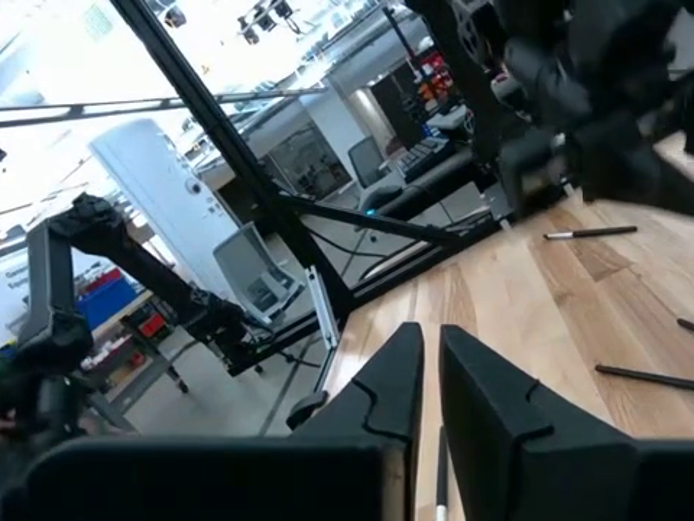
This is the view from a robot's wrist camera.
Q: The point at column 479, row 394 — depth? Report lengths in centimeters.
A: 7.2 centimeters.
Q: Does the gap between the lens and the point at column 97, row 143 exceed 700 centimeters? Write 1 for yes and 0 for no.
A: 0
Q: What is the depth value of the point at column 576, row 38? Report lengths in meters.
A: 0.274 meters.
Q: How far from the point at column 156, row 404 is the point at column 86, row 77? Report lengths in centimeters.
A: 284.5 centimeters.
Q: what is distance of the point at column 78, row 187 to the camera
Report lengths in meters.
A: 4.444 meters.
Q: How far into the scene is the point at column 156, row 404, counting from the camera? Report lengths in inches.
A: 177.5 inches.
